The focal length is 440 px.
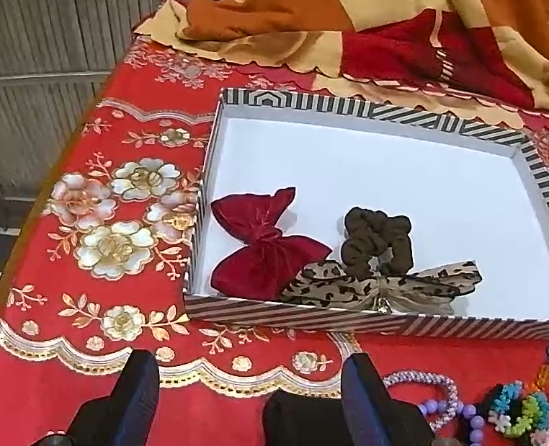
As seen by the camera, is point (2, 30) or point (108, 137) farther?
point (2, 30)

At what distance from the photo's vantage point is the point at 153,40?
1.729ft

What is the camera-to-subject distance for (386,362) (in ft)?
0.958

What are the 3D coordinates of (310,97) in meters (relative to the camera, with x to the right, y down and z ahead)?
(0.036, -0.121, 0.417)

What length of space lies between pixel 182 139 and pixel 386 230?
212 mm

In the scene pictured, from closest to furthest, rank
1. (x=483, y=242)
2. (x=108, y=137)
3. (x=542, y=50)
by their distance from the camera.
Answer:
1. (x=483, y=242)
2. (x=108, y=137)
3. (x=542, y=50)

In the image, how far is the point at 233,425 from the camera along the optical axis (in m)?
0.256

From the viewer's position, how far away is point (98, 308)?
298 millimetres

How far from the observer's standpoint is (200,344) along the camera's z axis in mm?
289

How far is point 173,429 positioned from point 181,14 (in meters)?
0.516

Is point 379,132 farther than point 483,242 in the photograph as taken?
Yes

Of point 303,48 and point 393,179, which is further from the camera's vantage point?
point 303,48

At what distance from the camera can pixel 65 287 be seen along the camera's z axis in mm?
303

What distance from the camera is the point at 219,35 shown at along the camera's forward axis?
526 millimetres

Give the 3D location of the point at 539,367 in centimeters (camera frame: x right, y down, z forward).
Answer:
(21.4, 11.0, 29.6)

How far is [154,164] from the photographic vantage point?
0.394 m

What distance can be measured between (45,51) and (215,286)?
2.682 ft

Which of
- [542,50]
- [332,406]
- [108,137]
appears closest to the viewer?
[332,406]

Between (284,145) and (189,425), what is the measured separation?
0.866 feet

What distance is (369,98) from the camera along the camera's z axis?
0.485m

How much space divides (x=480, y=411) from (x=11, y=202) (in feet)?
4.462

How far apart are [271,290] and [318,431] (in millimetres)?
99

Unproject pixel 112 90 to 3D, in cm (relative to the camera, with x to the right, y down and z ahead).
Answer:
(-17.2, -14.6, 44.2)
